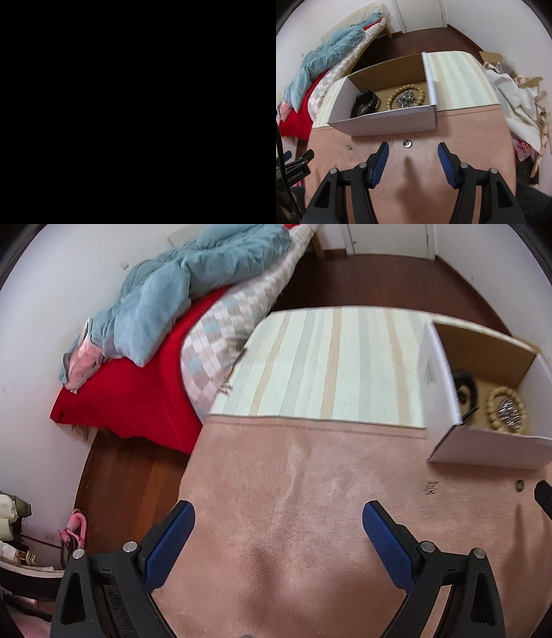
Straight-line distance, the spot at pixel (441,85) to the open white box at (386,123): 14.1 cm.
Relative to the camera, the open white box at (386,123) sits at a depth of 14.1 cm.
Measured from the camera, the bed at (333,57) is 41.8 cm away.
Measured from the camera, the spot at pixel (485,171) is 6.6 cm away.
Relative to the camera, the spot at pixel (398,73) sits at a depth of 20.5 cm.
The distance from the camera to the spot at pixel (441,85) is 21.2 cm.
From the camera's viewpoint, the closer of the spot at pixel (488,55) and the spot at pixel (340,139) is the spot at pixel (340,139).
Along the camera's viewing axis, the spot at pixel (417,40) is 133.3 cm out.
